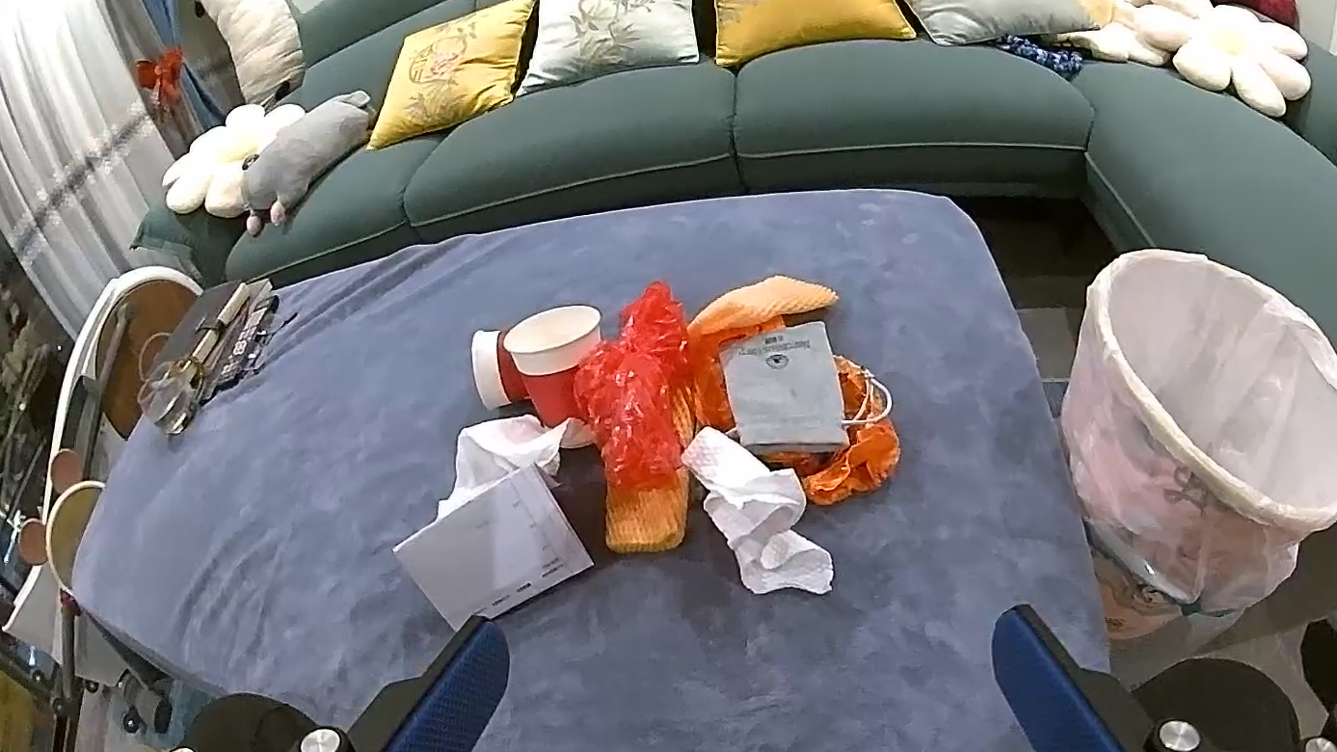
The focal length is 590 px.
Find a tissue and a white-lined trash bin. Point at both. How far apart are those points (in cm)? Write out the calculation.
Tissue: at (756, 504), depth: about 30.9 cm
White-lined trash bin: at (1216, 435), depth: about 41.7 cm
Gap across the image: about 42.7 cm
Depth gap = 41.7 - 30.9 = 10.8 cm
Straight-line distance = sqrt(gap across the image^2 + depth gap^2) = sqrt(42.7^2 + 10.8^2) = 44.0 cm
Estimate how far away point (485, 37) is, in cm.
112.6
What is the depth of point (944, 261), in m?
0.517
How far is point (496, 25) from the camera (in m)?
1.135
